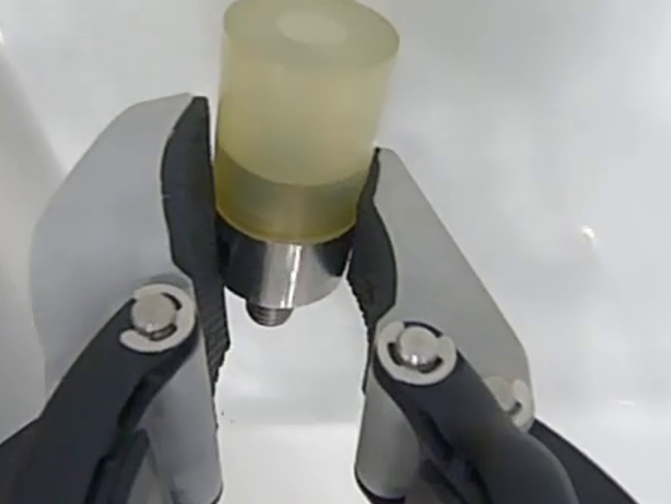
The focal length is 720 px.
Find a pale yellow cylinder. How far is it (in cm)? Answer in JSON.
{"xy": [304, 59], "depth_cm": 10.1}
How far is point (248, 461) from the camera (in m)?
0.212
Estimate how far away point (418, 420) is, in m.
0.081
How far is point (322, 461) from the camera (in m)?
0.206
